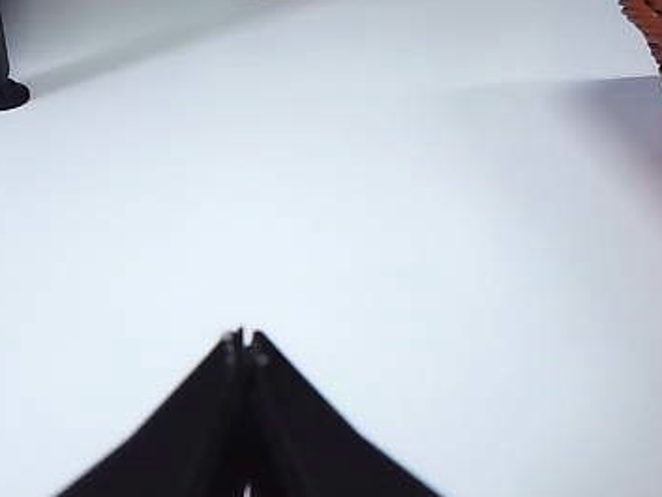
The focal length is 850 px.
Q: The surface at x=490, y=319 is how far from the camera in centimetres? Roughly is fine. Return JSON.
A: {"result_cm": 31}
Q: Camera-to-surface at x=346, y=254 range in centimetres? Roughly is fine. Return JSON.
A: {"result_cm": 33}
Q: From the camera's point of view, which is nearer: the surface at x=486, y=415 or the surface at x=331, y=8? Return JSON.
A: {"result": "surface at x=486, y=415"}
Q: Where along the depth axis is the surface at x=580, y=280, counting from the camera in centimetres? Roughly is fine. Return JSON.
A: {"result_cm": 33}
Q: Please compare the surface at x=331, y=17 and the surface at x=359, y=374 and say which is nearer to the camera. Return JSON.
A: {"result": "surface at x=359, y=374"}
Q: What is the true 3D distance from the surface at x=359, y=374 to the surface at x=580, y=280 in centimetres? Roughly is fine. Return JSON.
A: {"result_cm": 10}
